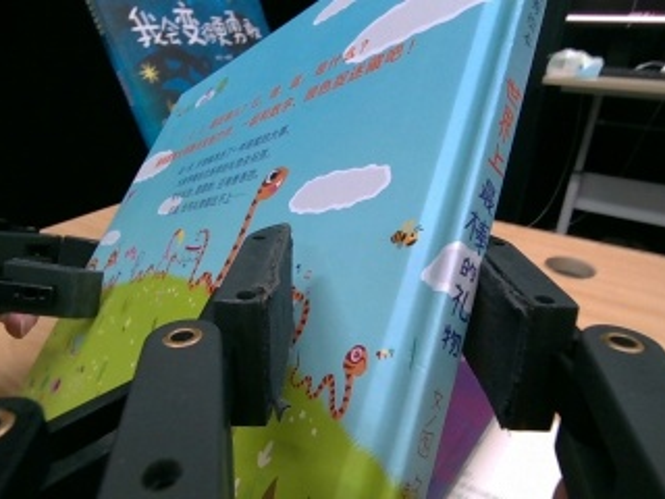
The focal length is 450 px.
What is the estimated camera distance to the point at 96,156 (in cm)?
125.4

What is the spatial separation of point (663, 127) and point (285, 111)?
189.4 centimetres

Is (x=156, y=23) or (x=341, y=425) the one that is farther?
(x=156, y=23)

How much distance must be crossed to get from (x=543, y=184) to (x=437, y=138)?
1.904m

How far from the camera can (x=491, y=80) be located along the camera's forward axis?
99mm

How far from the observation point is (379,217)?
0.325 feet

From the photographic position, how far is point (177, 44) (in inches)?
16.33

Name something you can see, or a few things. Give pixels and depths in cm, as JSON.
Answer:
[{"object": "picture book", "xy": [333, 208], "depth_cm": 12.0}]

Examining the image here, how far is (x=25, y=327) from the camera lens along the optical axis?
0.265 m

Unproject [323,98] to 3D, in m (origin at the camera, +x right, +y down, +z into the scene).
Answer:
(-0.003, -0.057, 0.171)

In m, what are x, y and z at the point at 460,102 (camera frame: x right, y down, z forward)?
(0.028, -0.032, 0.097)

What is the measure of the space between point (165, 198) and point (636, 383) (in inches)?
9.36

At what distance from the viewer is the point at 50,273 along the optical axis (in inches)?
8.16

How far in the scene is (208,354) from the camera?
0.222 ft

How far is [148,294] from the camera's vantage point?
0.200 metres

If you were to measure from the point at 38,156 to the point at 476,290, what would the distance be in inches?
51.98

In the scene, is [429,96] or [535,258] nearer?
[429,96]

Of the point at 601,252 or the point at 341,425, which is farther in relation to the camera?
the point at 601,252
